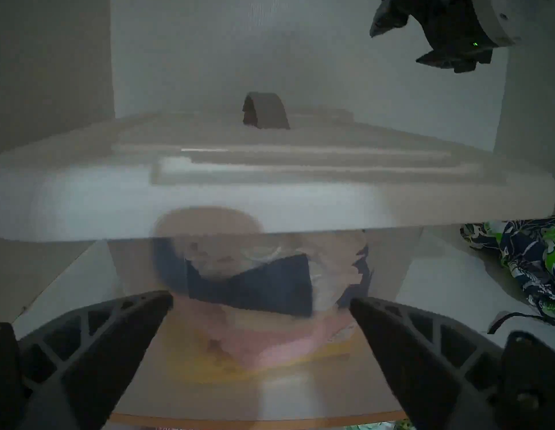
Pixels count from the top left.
Q1. How far does the storage bin @ (253, 292) lie from the point of view of this shot, in cm? Format: JSON
A1. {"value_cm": 20.1}

Q2. what is distance of pixel (97, 70) to the camera
(Unit: cm) Format: JSON
A2. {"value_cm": 49.0}

Q3. i need the depth for pixel (207, 245)
(Unit: cm) Format: JSON
A3. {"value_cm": 18.4}

